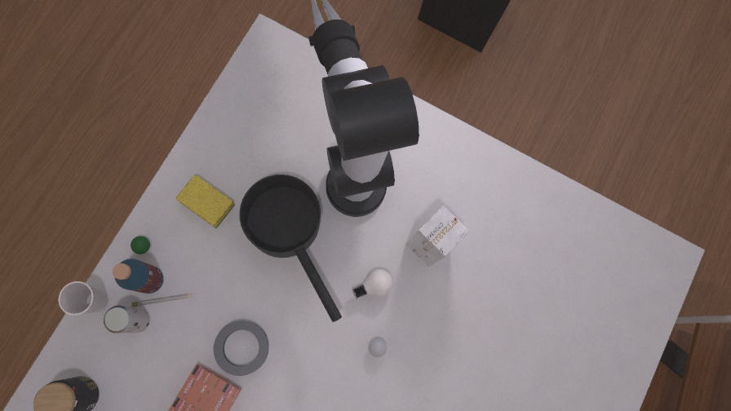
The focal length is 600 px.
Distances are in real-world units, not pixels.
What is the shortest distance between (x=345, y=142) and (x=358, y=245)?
526mm

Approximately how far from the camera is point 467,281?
1.360 m

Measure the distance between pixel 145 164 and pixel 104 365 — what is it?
1171 mm

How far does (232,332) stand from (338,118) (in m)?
0.637

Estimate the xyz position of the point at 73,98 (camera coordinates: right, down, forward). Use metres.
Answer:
(-1.125, -0.414, 2.329)

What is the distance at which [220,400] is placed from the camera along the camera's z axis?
48.95 inches

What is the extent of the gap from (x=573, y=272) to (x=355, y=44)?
0.711m

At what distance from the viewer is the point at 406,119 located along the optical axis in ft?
2.858

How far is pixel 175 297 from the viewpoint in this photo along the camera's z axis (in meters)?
1.303

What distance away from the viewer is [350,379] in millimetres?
1301

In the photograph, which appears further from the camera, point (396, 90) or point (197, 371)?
point (197, 371)

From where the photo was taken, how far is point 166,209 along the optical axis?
134.8 centimetres

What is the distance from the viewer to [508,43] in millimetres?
2497

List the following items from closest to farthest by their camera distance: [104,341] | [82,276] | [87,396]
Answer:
[87,396] → [104,341] → [82,276]

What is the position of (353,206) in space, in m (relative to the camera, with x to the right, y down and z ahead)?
(-0.026, 0.003, 1.342)

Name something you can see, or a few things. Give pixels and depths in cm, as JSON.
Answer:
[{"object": "bulb", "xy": [374, 285], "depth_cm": 128.9}, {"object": "ball", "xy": [377, 347], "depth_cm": 127.9}, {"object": "can", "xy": [126, 320], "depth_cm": 116.6}, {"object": "bottle", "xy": [138, 276], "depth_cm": 116.8}]

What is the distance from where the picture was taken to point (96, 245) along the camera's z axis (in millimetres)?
2222

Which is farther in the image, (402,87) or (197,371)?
(197,371)
